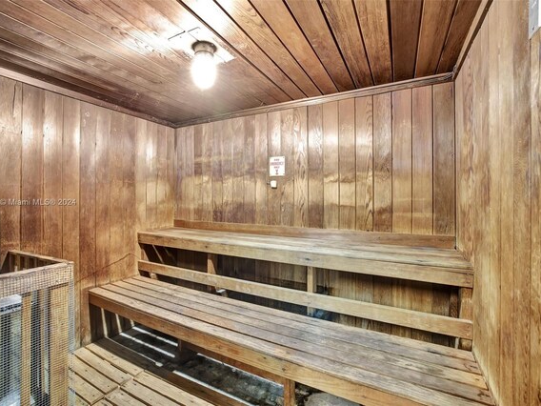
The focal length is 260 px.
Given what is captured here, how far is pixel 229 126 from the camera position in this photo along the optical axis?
116 inches

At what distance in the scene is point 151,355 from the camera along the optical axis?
2.31 metres

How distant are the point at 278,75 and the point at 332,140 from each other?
2.53 ft

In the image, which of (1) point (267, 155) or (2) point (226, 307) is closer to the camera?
(2) point (226, 307)

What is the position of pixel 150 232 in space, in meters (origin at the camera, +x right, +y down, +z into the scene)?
(-1.34, 0.32, 2.84)

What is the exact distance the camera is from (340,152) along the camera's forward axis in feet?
7.85

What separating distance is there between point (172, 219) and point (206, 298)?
4.76 feet

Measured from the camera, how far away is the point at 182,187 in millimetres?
3246

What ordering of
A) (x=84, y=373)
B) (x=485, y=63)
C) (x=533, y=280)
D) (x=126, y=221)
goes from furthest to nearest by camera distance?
(x=126, y=221)
(x=84, y=373)
(x=485, y=63)
(x=533, y=280)

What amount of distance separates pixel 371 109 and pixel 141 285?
269 cm

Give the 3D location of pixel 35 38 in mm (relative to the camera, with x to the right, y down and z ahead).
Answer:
(-1390, -972, 1470)

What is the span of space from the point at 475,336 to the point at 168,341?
2.51 m

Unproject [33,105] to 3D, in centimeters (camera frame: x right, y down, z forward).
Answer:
(-191, -79, 200)

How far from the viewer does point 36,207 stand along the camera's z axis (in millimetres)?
2028

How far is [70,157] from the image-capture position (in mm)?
2242

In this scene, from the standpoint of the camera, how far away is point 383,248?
81.0 inches

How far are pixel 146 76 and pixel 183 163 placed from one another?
4.37 feet

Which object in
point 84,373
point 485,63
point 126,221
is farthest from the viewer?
point 126,221

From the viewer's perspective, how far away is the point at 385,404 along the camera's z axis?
1178 mm

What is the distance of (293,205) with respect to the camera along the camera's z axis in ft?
8.55

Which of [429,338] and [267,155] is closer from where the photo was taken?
[429,338]

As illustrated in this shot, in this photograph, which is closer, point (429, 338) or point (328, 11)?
point (328, 11)

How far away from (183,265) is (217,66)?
2.23m
